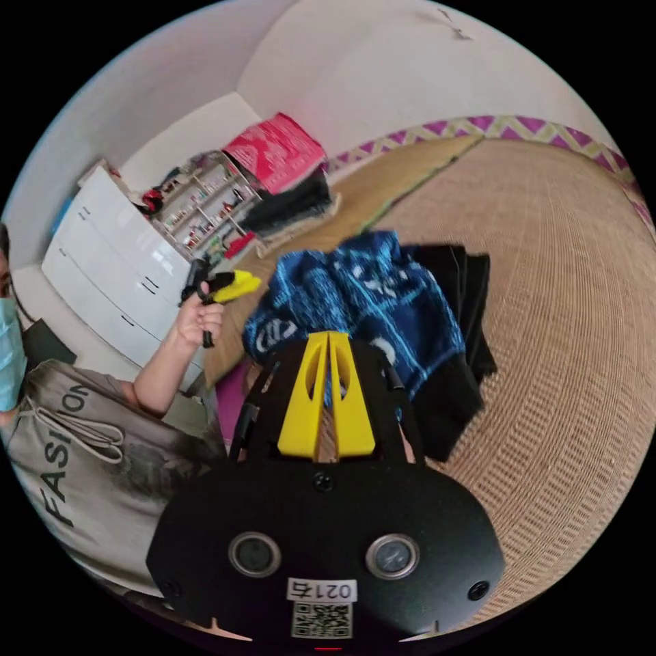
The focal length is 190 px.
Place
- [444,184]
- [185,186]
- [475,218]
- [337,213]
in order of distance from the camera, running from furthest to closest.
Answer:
[185,186]
[337,213]
[444,184]
[475,218]

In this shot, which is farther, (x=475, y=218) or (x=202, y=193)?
(x=202, y=193)

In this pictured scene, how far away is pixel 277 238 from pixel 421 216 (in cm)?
64.2

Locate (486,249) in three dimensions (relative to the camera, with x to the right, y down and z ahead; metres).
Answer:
(0.285, -0.159, 0.267)

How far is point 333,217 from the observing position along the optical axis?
0.699m

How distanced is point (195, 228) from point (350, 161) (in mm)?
2235

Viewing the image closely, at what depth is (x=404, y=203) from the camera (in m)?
0.488

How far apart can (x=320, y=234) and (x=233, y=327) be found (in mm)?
449

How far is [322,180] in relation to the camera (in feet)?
2.169

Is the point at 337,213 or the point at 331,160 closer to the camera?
the point at 337,213

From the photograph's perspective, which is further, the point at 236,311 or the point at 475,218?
the point at 236,311

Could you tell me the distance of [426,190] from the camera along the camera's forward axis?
1.594 ft

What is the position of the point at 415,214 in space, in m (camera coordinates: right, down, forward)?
(0.222, -0.320, 0.430)

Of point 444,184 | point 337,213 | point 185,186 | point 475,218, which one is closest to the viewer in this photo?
point 475,218

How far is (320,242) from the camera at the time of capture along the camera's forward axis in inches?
24.00

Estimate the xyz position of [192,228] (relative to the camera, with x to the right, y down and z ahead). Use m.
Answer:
(-1.932, -1.485, 2.046)

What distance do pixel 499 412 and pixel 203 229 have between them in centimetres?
318.5

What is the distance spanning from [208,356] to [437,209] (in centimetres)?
82.0

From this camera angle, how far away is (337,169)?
1995 millimetres

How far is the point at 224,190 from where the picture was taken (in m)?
1.997

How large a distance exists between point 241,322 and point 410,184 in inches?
31.17

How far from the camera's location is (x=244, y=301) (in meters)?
0.675

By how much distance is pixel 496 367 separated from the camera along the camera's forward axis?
17.7 cm
